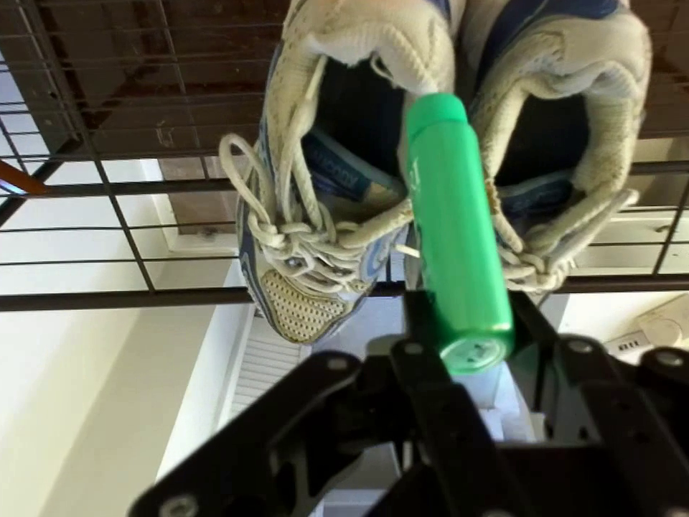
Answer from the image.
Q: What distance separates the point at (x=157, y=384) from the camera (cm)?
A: 129.5 cm
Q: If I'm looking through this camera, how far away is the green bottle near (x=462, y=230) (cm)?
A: 15.6 cm
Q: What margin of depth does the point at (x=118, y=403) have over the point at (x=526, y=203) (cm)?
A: 99.2 cm
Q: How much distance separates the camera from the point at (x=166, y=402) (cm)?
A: 125.8 cm
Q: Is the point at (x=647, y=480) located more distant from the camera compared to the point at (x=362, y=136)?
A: No
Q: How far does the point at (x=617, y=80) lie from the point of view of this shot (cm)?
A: 20.8 cm
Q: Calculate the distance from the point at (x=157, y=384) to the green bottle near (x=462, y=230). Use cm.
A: 127.8 cm
